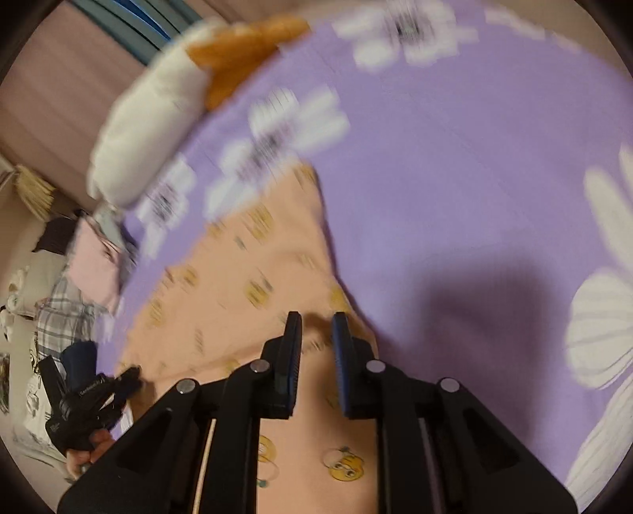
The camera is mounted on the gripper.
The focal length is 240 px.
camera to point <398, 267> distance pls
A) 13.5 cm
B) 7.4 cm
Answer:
A) 13.5 cm
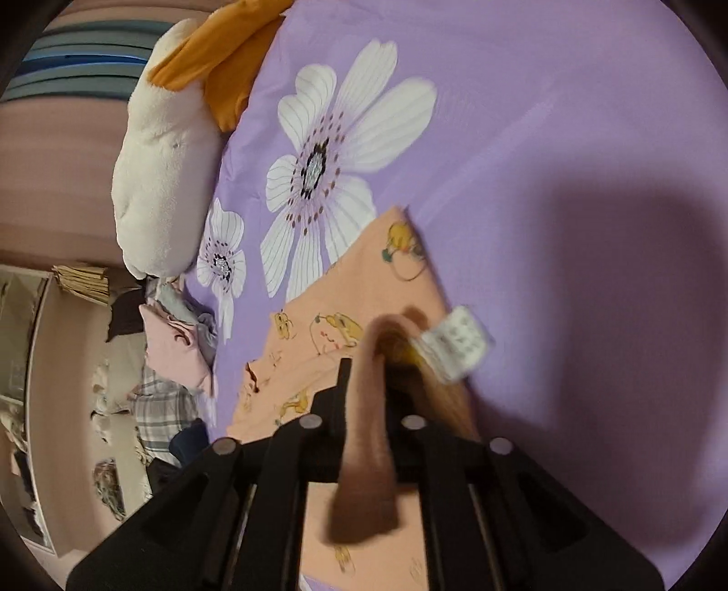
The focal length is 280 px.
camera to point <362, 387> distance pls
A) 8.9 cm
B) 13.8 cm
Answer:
A) 8.9 cm
